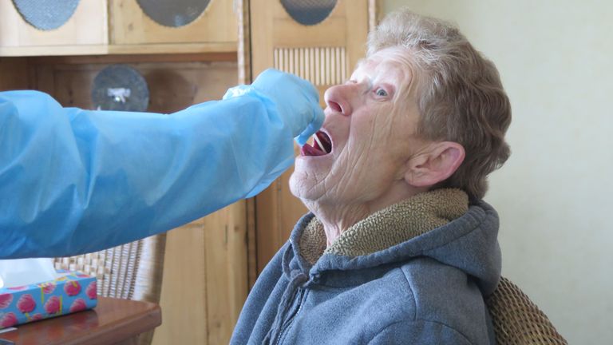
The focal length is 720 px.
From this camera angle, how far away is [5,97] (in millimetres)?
783

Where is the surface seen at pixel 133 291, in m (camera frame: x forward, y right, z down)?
(1.63, -0.39, 0.27)

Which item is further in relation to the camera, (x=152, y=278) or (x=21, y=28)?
(x=21, y=28)

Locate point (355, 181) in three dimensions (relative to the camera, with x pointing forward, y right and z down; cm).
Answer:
(123, 8, 2)

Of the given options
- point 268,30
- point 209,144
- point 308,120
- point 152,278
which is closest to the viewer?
point 209,144

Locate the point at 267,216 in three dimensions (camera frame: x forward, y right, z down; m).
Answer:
(2.76, -0.15, 0.17)

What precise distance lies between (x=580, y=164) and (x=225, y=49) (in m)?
1.43

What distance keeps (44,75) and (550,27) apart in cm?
235

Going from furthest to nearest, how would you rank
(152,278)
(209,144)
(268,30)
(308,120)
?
(268,30)
(152,278)
(308,120)
(209,144)

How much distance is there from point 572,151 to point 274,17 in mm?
1226

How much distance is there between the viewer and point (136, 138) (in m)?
0.83

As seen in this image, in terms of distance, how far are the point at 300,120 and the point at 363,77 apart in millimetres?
294

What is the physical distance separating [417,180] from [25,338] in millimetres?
700

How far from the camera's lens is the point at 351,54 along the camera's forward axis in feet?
8.57

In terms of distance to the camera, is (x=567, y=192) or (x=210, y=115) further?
(x=567, y=192)

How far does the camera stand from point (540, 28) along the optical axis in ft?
8.95

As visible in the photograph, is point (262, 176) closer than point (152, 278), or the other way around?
point (262, 176)

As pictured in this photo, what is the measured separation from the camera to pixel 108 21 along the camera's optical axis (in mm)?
2861

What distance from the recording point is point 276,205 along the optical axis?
8.99 ft

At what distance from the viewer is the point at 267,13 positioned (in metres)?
2.62

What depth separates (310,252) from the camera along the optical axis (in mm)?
1289

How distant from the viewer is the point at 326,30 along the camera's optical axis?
2621mm

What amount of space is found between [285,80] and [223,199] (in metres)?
0.24
